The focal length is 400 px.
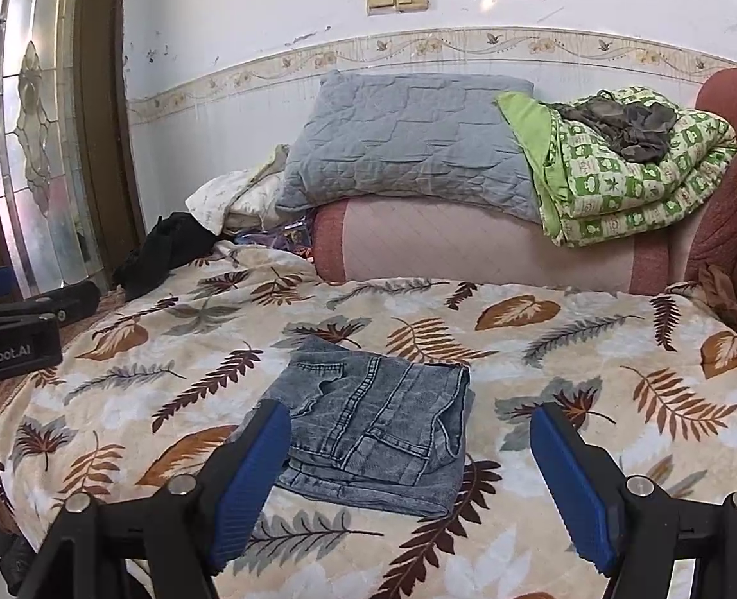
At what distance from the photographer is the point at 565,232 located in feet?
2.12

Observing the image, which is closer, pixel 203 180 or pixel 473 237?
pixel 473 237

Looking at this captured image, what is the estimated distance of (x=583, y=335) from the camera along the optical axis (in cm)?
56.1

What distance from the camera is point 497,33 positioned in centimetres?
81.7

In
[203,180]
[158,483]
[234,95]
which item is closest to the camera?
[158,483]

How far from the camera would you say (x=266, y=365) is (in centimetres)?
57.8

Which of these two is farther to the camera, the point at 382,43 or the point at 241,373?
the point at 382,43

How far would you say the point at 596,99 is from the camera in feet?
2.33

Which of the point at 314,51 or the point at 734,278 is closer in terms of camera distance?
the point at 734,278

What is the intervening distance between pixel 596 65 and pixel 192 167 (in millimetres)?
1341

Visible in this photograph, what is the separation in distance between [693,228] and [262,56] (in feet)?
4.15

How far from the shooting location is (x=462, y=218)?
2.562 feet

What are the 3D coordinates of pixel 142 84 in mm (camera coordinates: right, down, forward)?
(-915, -834, 1198)

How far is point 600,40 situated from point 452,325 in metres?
0.85

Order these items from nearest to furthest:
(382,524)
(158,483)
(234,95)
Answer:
(382,524), (158,483), (234,95)

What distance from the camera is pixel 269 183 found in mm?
956

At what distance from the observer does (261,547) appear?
0.30 metres

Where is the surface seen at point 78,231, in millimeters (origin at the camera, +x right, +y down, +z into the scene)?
(-1027, -234, 1094)

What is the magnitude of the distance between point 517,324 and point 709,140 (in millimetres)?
542

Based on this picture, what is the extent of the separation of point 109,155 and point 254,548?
1.43 m

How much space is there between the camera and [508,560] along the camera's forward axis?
0.26m

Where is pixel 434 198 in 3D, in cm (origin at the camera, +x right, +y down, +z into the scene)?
(13.8, -21.3, 80.6)

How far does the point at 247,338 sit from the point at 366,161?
17.04 inches
